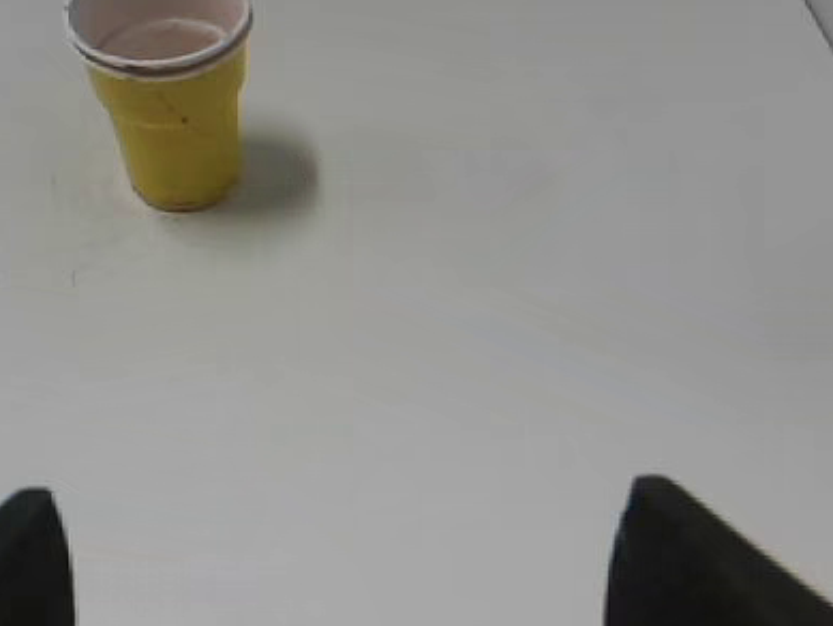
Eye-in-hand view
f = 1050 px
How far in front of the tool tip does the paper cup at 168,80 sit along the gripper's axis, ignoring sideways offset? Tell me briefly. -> About 0.29 m along the axis.
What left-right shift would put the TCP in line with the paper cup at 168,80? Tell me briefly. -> I'd say 0.06 m left.
